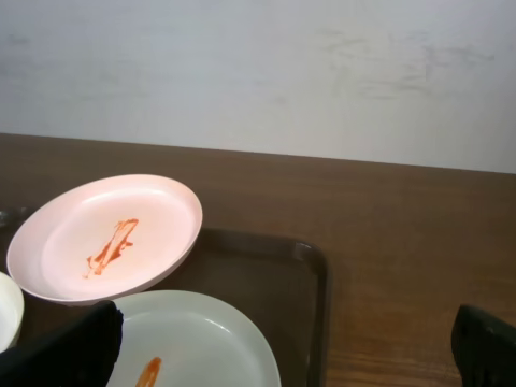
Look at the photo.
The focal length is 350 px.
Q: Work out how far the small tray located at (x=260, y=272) is from the camera's viewpoint. Answer in m.
A: 0.360
Q: How far do I need to slide sideways to line up with the small tray? Answer in m. Count left as positive.
A: +0.027
